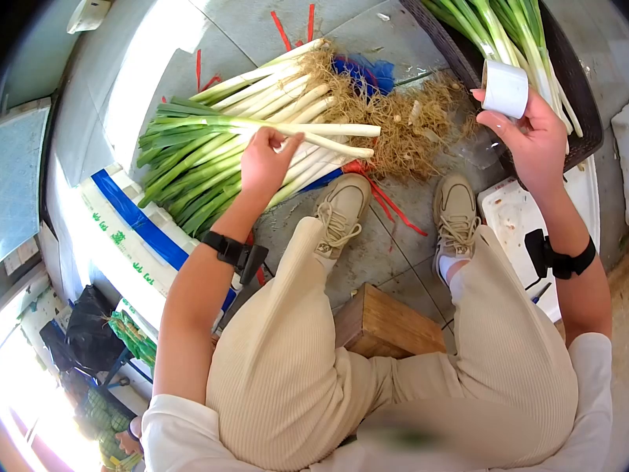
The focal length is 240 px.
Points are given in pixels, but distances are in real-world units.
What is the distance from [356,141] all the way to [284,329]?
0.384 meters

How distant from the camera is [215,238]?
343 mm

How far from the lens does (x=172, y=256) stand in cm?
52.9

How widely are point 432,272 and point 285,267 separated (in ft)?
1.477

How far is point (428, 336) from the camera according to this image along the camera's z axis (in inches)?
22.39

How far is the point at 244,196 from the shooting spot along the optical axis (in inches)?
14.69

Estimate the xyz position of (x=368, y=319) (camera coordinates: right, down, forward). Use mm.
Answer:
(120, 189, 518)

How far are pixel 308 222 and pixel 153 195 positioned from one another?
0.429m

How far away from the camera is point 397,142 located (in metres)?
0.447

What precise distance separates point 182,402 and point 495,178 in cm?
70.0

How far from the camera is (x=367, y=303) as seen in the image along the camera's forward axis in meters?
0.569

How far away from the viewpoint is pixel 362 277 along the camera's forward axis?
647mm

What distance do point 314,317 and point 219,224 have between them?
19.8 centimetres

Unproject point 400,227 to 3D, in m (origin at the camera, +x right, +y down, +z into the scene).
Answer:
(0.208, -0.021, 0.565)

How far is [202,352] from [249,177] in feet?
0.869

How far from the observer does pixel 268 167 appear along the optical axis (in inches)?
14.37

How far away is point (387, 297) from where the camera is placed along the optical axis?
0.636m

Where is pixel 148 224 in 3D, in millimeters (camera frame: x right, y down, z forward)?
(-438, -34, 526)
